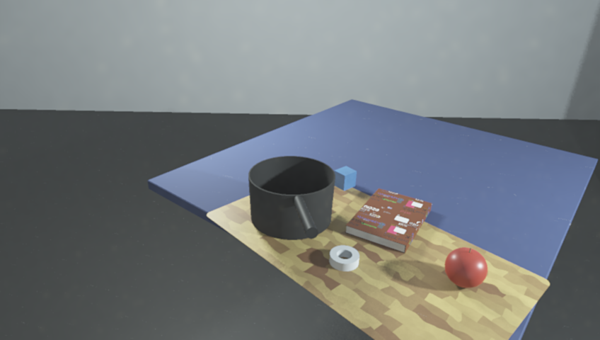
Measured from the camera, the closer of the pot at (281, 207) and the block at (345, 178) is the pot.
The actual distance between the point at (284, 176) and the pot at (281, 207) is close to 8 in.
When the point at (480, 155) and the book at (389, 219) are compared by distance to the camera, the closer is the book at (389, 219).
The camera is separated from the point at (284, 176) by 43 in.
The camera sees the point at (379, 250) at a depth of 36 in.
